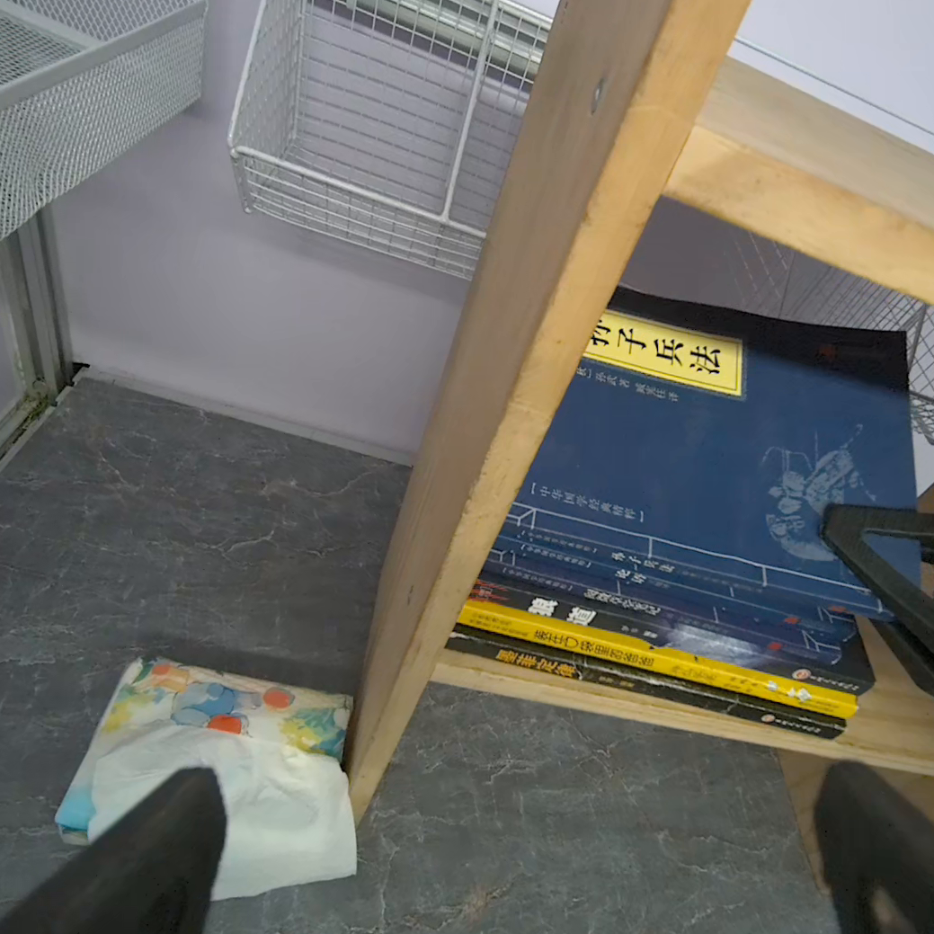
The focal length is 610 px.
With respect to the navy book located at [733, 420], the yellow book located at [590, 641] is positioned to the left in the frame.
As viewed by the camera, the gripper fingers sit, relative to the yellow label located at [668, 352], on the left.
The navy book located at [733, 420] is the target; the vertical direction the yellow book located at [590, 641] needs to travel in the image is up.
